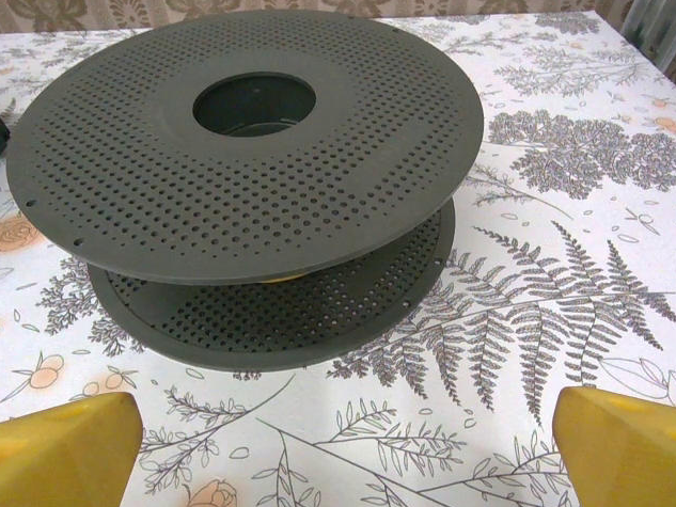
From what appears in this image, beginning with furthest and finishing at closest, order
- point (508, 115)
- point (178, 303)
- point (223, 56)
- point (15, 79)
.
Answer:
1. point (15, 79)
2. point (508, 115)
3. point (223, 56)
4. point (178, 303)

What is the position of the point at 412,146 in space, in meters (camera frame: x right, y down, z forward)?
(0.029, -0.041, 0.160)

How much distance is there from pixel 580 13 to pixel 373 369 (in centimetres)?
42.0

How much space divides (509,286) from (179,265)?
0.15 meters

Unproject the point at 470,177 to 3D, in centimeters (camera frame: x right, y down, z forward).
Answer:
(7.9, -4.5, 24.8)

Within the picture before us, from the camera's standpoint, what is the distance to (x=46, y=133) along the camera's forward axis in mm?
170

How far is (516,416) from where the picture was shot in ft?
0.52

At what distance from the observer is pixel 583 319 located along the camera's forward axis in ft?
0.60

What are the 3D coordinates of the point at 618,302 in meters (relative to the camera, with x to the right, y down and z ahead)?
(0.130, 0.023, 0.190)

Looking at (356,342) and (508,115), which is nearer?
(356,342)

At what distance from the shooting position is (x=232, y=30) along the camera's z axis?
0.23 m

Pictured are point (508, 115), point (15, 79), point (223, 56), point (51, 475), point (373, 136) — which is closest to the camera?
point (51, 475)

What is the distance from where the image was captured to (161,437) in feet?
0.52

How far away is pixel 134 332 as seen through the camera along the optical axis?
18.1cm

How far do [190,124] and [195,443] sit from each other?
12.7 centimetres

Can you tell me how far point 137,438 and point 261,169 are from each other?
0.10 meters

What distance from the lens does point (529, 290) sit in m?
0.20

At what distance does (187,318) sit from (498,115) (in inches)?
9.49

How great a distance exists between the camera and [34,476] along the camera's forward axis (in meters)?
0.07

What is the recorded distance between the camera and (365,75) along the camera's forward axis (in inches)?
7.65

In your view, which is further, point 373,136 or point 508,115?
point 508,115

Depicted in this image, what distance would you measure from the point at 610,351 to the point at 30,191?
0.24 m

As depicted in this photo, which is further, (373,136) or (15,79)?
(15,79)
